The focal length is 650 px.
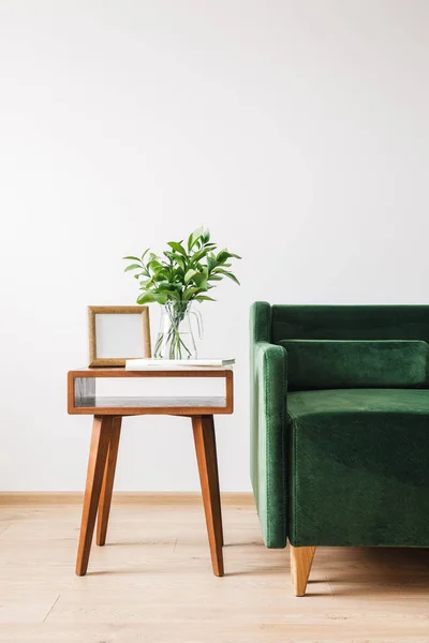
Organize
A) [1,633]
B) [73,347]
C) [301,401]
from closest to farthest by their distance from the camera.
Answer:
[1,633] < [301,401] < [73,347]

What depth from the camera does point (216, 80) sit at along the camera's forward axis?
2.50 m

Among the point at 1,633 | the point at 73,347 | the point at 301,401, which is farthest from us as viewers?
the point at 73,347

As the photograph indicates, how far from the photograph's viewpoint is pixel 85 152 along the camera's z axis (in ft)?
8.20

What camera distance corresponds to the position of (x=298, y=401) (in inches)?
70.4

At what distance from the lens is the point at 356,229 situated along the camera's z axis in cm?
250

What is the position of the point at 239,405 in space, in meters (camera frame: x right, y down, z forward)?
(0.10, 0.32, 2.48)

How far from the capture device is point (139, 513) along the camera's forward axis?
233 cm

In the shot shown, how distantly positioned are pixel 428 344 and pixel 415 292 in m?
0.33

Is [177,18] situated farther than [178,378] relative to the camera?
Yes

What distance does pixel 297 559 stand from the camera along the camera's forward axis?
159cm

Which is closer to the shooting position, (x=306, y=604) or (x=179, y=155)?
(x=306, y=604)

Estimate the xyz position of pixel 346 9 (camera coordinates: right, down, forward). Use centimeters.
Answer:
(51, -120, 249)

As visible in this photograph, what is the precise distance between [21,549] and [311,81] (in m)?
1.94

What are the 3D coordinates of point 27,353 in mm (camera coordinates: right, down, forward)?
(-716, 121, 2486)

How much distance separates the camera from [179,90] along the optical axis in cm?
250

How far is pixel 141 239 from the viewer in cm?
250

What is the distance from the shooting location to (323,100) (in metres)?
2.49

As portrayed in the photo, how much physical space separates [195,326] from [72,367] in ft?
1.75

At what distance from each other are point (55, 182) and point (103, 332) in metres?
0.86

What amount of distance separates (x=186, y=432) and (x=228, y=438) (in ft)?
0.54

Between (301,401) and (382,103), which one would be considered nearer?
(301,401)

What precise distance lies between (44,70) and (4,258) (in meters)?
0.74
